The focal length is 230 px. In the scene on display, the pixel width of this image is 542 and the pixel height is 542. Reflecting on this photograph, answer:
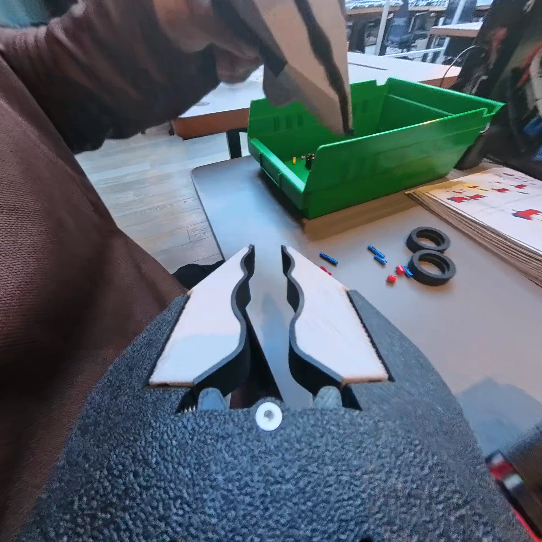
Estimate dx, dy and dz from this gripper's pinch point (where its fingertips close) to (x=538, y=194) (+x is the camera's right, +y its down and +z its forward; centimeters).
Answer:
(36.9, -9.2, 16.1)

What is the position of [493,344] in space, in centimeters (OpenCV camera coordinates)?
(19.5, 6.4, 19.9)

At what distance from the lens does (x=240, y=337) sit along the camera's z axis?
0.248 feet

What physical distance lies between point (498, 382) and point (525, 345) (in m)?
0.050

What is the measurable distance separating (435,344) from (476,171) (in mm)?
361

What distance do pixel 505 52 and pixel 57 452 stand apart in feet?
2.225

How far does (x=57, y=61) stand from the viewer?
0.202 m

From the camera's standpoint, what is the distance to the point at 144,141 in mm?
2458

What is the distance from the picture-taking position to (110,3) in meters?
0.179

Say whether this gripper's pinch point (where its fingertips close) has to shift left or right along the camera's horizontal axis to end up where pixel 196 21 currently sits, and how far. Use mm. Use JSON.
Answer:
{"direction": "left", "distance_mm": 56}

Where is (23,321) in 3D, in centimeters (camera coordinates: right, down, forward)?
(-13.6, 2.8, 12.5)

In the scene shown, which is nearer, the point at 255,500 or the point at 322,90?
the point at 255,500

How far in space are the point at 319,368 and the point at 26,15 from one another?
22.178 feet

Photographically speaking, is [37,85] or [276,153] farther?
[276,153]

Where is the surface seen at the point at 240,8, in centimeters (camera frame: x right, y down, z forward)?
(-1.7, -15.1, 13.1)

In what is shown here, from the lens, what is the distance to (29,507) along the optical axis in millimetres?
105

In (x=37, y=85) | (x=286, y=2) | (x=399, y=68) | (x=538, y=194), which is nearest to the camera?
(x=286, y=2)

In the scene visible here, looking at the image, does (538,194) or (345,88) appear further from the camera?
(538,194)

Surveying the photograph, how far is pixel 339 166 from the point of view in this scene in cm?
26.7

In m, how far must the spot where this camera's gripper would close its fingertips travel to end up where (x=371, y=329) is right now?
0.089

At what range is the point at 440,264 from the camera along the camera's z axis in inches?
9.91

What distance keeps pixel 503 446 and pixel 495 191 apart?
330mm

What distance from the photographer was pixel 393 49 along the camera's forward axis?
3.740 meters

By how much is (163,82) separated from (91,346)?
24.3 centimetres

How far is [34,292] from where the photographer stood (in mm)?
134

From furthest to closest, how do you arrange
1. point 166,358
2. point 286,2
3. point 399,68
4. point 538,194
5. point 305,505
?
point 399,68 > point 538,194 > point 286,2 > point 166,358 > point 305,505

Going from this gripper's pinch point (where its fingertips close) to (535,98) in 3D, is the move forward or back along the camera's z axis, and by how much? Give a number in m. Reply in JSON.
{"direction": "forward", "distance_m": 0.185}
